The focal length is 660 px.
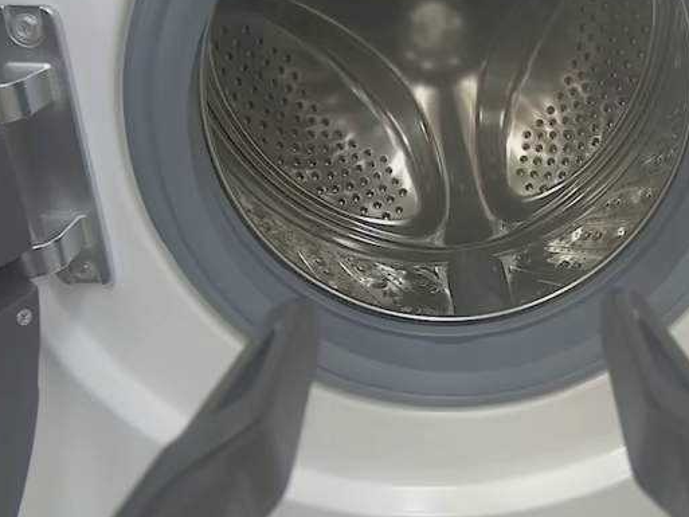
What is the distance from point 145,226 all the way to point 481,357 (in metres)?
0.211

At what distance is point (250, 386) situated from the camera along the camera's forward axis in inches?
3.54

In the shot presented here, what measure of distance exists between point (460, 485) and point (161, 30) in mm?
333

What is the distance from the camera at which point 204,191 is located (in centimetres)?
36.3

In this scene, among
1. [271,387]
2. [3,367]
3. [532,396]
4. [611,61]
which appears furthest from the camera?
[611,61]

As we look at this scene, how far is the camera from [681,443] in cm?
7.1

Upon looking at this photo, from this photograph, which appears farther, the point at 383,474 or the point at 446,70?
the point at 446,70

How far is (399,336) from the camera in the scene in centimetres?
43.8

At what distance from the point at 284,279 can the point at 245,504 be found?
33.2 cm

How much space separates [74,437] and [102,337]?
0.206 ft

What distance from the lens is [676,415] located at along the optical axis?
0.240ft

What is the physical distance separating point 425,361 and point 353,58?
353 millimetres

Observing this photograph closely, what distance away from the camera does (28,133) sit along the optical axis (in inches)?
12.88

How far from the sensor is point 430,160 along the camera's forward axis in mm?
693

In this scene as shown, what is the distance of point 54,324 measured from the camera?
15.50 inches

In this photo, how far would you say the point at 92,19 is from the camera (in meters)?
0.321

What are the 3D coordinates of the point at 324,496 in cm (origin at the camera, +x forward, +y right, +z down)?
(44.4, -1.2, 15.4)

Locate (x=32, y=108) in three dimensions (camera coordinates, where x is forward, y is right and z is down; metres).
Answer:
(0.318, -0.134, -0.066)

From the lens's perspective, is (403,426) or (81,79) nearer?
(81,79)

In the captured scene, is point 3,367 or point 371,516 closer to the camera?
point 3,367

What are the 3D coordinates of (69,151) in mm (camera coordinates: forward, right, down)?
(345, -129, -51)

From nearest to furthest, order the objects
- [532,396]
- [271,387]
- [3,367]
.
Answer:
[271,387] → [3,367] → [532,396]

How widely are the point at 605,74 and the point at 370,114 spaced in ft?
0.794
